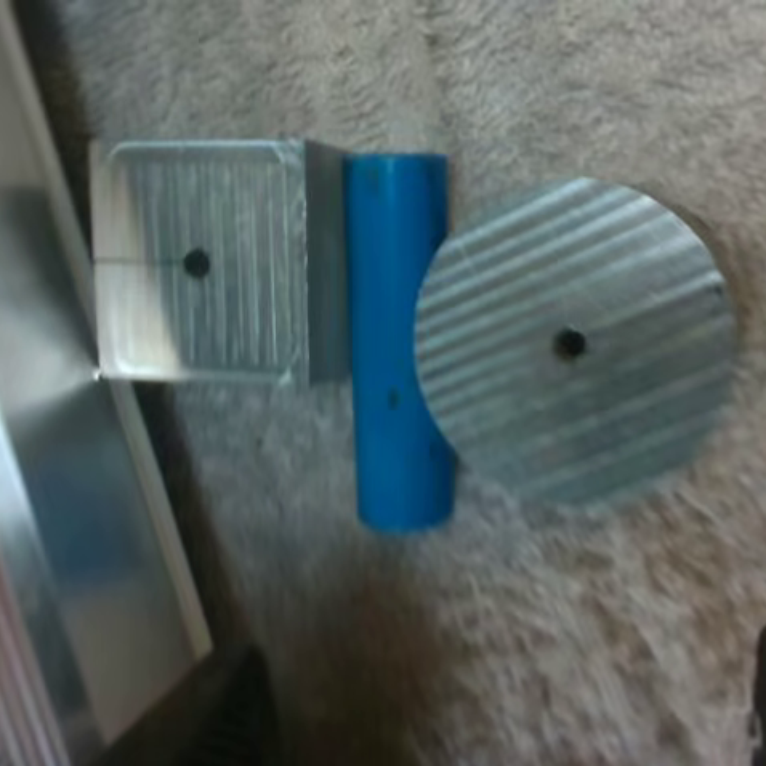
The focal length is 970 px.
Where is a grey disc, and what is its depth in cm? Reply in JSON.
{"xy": [577, 329], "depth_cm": 14.5}
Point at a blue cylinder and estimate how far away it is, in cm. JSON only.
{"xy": [396, 193], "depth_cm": 16.0}
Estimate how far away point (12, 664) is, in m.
0.15
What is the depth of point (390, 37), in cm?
17.5
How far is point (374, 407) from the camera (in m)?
0.17
